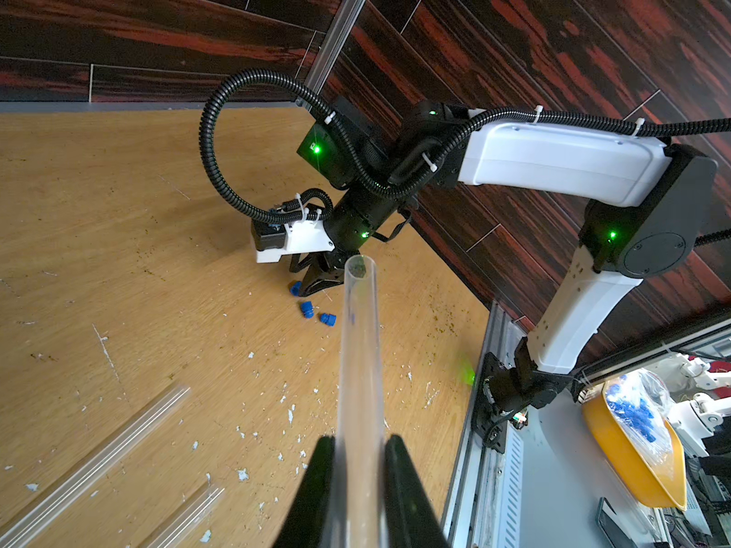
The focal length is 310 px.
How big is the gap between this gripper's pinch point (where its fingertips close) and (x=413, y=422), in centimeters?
40.5

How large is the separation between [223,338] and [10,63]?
0.368 m

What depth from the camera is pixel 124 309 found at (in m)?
0.312

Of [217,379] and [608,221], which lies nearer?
[217,379]

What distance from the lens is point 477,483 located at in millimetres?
466

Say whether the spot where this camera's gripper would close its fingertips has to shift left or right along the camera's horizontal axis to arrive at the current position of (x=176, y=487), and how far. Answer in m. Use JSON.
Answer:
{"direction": "left", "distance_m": 0.163}

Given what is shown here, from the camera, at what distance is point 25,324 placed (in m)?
0.259

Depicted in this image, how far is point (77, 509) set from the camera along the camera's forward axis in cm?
22.2

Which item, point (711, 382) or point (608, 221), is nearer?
point (608, 221)

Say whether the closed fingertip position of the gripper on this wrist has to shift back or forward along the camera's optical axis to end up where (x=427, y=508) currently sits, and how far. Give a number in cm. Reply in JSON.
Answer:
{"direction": "back", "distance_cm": 2.8}

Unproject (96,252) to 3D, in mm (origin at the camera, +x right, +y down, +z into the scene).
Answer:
(-294, -22, 325)

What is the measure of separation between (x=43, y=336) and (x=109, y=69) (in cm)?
35.6

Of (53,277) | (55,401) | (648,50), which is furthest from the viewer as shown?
(648,50)

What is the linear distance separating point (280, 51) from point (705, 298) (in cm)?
99.8

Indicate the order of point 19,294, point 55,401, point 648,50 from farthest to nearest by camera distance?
point 648,50 > point 19,294 > point 55,401

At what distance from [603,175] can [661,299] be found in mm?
568

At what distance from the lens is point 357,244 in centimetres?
37.6

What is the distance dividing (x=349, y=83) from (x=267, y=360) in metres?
0.684

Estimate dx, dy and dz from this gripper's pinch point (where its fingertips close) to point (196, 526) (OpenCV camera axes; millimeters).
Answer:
(-142, 151, 161)

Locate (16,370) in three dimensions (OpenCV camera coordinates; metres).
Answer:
(-0.287, 0.074, 0.241)

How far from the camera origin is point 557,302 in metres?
0.455

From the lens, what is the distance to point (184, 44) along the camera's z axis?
0.476 m

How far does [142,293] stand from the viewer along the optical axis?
33.0 cm

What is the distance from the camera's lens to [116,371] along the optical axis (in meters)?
0.280

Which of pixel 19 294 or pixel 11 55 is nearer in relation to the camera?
pixel 19 294

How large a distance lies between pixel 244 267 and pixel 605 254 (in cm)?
45.1

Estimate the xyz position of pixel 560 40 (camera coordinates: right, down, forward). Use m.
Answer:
(0.365, -0.411, 0.594)
